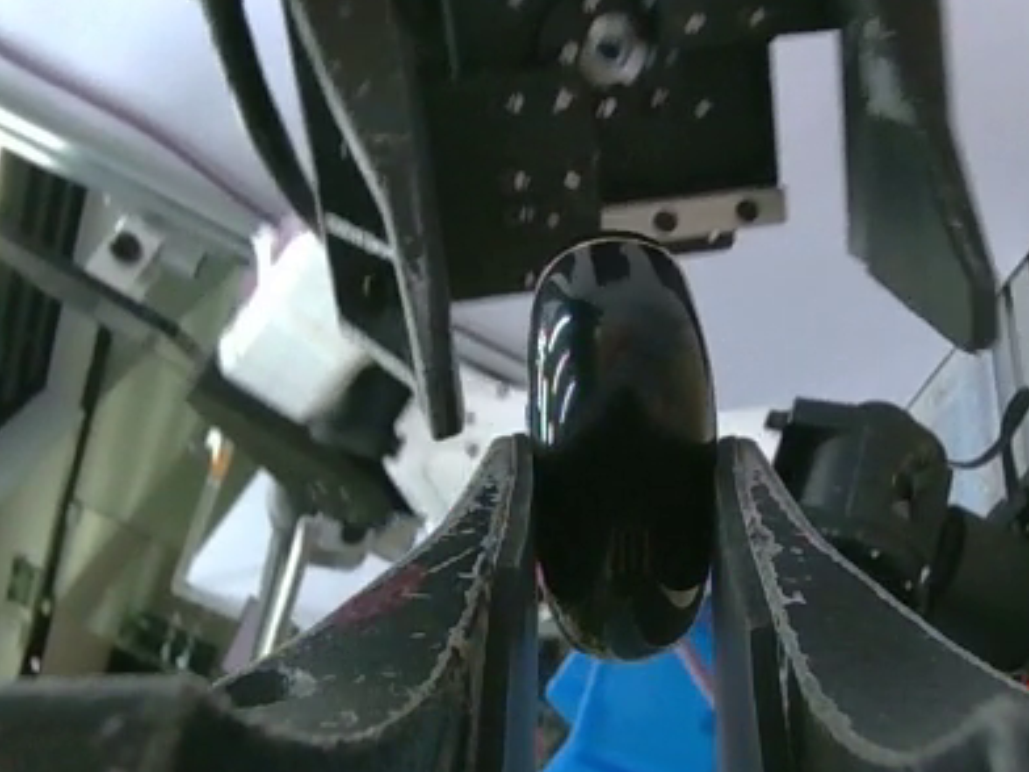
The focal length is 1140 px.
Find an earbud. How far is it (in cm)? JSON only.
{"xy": [618, 350], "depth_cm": 13.0}
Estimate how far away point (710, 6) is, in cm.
24.8
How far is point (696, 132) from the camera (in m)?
0.268
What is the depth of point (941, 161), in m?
0.206
